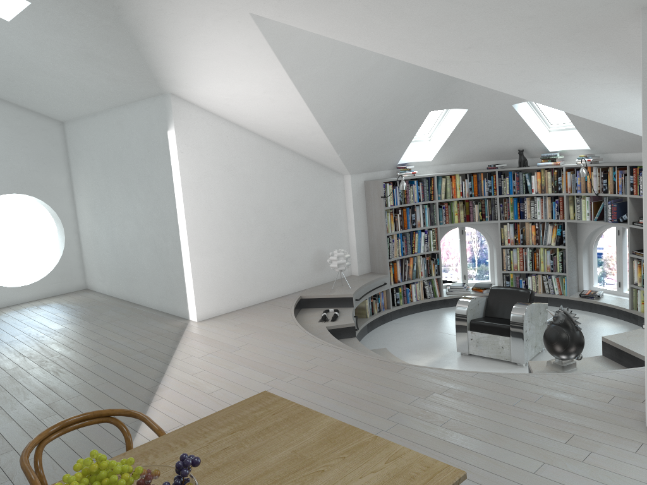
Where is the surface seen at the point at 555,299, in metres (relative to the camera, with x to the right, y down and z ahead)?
(3.38, 1.07, 8.16)

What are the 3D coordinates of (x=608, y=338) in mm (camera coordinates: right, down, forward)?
(2484, 986, 4878)

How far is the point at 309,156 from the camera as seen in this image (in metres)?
7.52

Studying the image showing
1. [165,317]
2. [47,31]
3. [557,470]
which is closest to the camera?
[557,470]

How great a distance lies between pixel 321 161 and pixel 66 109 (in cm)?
362

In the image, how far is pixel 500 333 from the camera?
6.27 m

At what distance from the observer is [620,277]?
7.82m

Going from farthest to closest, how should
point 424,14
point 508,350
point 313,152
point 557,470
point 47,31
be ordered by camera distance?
point 313,152, point 508,350, point 47,31, point 424,14, point 557,470

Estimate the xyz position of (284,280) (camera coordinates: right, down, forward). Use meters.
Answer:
(-0.52, 0.72, 7.37)

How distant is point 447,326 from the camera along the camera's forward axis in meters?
7.72

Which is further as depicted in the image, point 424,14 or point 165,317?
point 165,317

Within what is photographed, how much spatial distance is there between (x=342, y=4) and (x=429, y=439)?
285cm

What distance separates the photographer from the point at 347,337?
653 centimetres

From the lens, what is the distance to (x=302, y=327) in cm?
595

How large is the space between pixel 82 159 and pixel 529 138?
648cm

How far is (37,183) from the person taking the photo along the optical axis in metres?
8.37

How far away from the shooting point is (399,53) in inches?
165

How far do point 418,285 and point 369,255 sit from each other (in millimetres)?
895

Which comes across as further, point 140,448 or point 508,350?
point 508,350

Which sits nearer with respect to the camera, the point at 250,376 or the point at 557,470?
the point at 557,470

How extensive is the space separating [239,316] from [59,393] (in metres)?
2.25

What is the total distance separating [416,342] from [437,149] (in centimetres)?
291

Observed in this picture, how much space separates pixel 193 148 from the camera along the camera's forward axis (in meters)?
6.38
